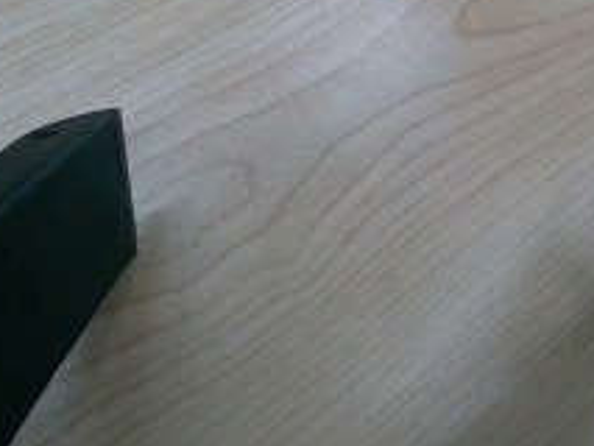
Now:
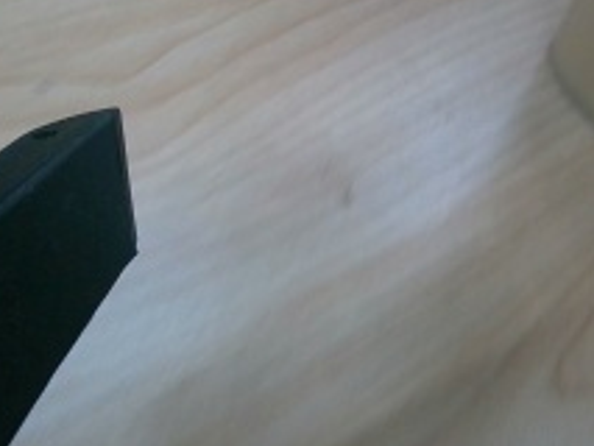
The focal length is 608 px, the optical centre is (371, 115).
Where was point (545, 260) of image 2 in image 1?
out of view
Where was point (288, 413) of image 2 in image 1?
[188, 59]
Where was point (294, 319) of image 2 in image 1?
out of view
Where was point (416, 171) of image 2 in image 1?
out of view
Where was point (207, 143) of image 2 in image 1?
out of view
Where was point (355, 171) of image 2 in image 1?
out of view
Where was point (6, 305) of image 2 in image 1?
on the gripper
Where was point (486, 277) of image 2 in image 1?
out of view
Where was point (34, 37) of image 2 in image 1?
out of view
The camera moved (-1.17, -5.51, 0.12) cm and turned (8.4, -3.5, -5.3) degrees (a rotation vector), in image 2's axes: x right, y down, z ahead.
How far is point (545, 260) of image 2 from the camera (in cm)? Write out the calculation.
Same point in image 1: out of view, so can't triangulate
Depth by eye ~ 14.6 cm
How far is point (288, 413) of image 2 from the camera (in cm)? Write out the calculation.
Same point in image 1: (188, 59)
Lens distortion: small
With the camera's turn undone = (188, 59) rotated by (-8.4, 3.5, 5.3) degrees = (230, 134)
Parallax in y = 134 - 413 = -279 px
Pixels from centre = 134 - 115 = 19 px
Depth = (focal length * move down - pixels from centre * move ahead) / parallax = (608 * (-5.51) - 19 * 0.12) / (-279) = (-3350.08 - 2.28) / (-279) = -3352.36 / (-279) = 12.0 cm
